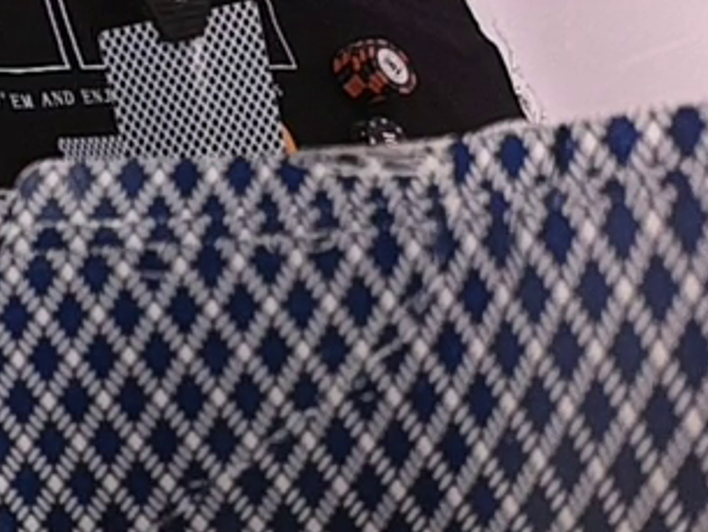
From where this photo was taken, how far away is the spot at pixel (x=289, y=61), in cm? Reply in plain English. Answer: Its depth is about 45.9 centimetres.
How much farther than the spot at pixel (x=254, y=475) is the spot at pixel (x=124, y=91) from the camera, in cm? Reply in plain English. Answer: The spot at pixel (x=124, y=91) is farther by 21.2 centimetres.
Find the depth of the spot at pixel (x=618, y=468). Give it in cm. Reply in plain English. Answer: The depth is 5.2 centimetres.
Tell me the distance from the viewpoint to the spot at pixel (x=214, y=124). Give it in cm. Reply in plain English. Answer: Maybe 28.0 centimetres.
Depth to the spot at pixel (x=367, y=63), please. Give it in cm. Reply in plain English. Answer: I'd say 47.9 centimetres.
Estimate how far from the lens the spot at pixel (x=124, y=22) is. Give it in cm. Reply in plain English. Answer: 38.1 centimetres.
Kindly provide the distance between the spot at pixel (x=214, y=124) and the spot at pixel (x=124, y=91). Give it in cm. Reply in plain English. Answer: Somewhere around 3.5 centimetres.
